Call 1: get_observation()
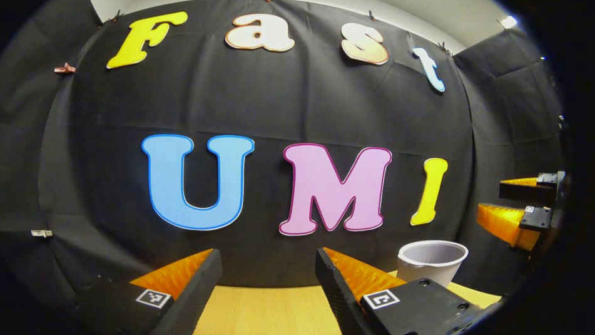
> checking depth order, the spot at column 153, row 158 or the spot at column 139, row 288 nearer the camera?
The spot at column 139, row 288.
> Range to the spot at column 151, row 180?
457 mm.
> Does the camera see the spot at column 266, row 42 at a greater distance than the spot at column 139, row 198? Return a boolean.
True
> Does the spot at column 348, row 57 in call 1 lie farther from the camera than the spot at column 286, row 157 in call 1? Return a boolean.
True
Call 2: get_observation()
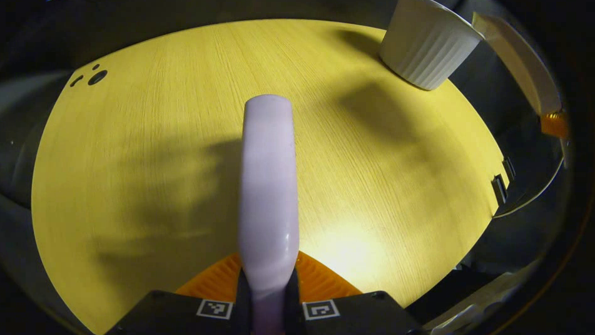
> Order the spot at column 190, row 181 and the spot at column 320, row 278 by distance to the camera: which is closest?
The spot at column 320, row 278.
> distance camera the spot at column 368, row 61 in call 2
311 mm.
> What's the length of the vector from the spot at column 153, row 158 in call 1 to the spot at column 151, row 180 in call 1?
71 mm.
